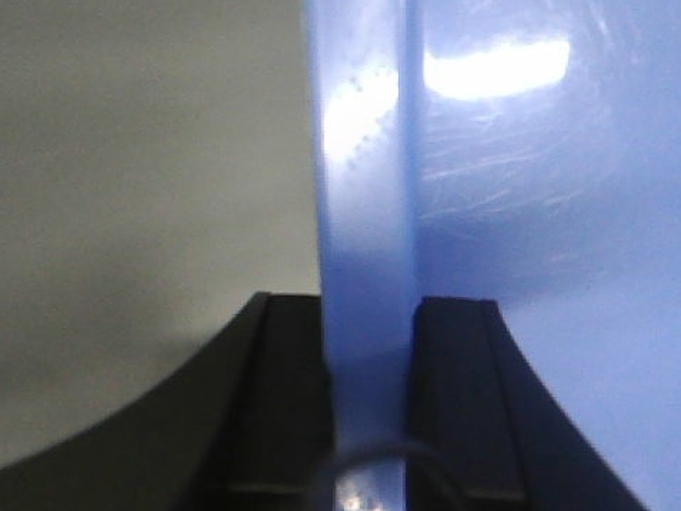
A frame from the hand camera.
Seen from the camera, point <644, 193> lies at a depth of 13.7 cm.
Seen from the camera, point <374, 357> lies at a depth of 9.9 cm.
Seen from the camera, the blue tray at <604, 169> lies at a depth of 13.5 cm.
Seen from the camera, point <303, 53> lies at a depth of 107.5 cm.
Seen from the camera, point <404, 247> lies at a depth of 9.9 cm.
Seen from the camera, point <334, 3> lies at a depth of 8.8 cm.
